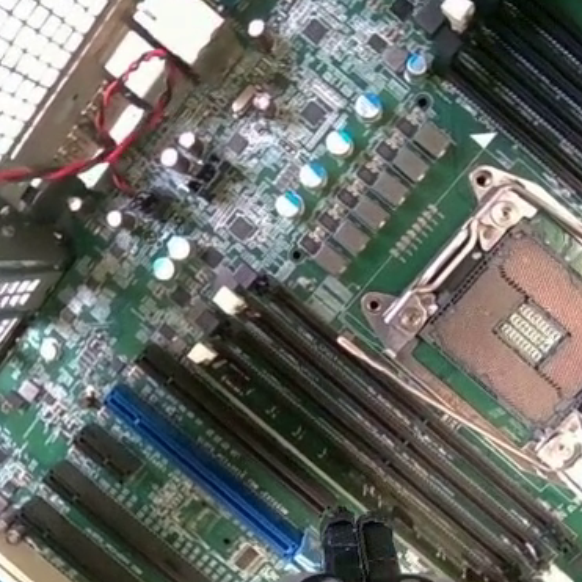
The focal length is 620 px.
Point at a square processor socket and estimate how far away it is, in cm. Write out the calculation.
Position in the image: (535, 334)
Opposite edges: (485, 386), (579, 276)
Span in pixels = √((579 − 485)² + (386 − 276)²) = 145 px
Physical span ≈ 4.9 cm
Distance = focal length × physical span / span in pixels = 620 × 4.9 / 145 = 21.0 cm
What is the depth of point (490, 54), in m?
0.198
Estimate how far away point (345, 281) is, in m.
0.220
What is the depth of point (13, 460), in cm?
24.7
